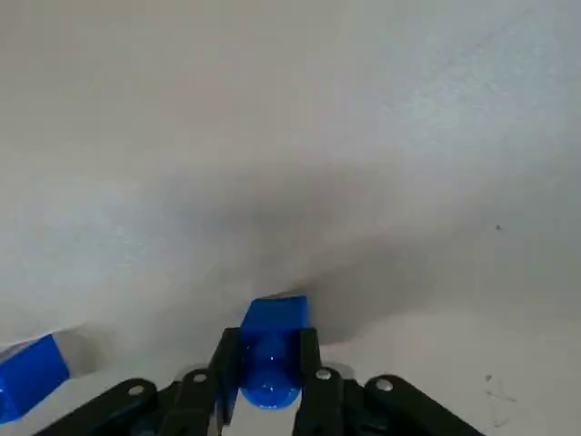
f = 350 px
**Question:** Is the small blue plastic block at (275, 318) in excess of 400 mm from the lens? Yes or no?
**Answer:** no

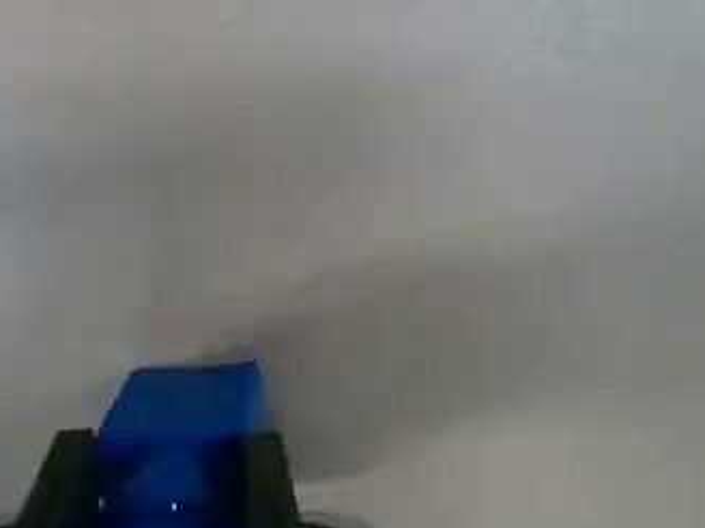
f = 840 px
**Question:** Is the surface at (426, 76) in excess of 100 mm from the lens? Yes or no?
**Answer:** yes

